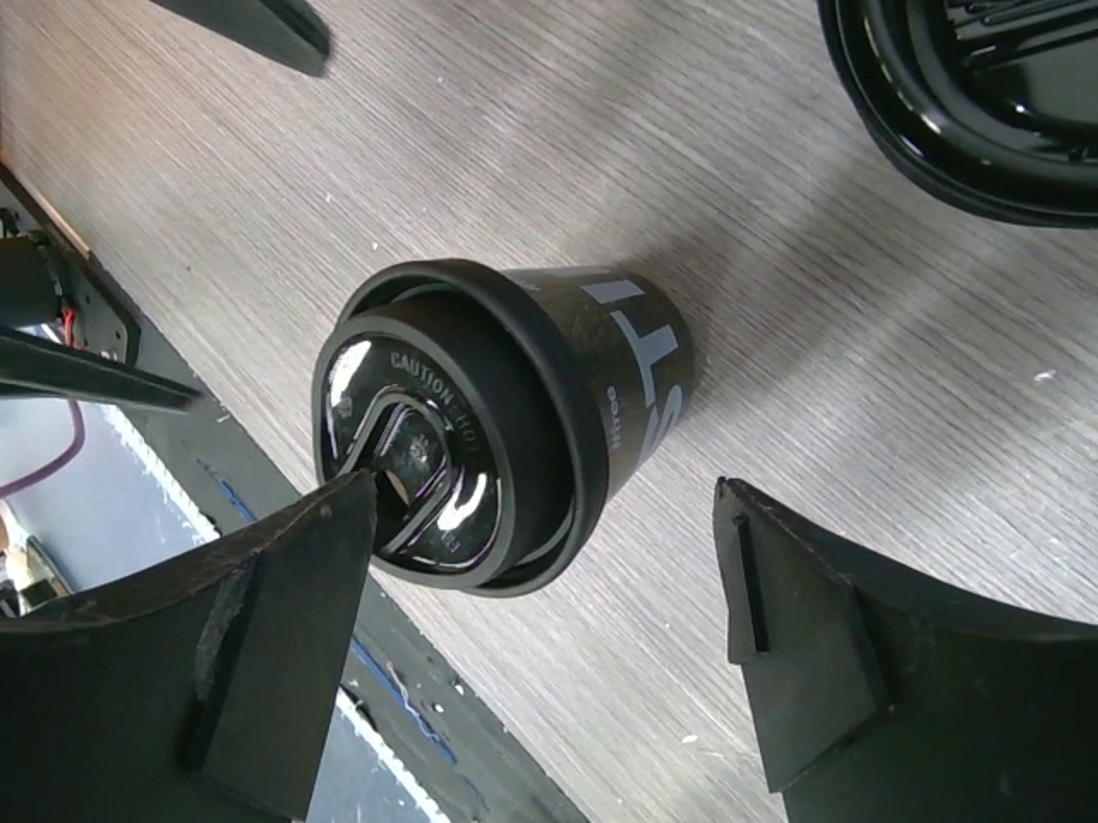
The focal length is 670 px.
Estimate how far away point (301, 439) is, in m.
0.38
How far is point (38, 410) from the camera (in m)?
0.62
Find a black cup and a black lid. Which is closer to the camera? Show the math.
Black cup: pixel (501, 398), depth ≈ 13.9 cm
Black lid: pixel (973, 93), depth ≈ 10.7 cm
Compare the depths: 10.7 < 13.9
Closer: black lid
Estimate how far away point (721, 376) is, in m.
0.22
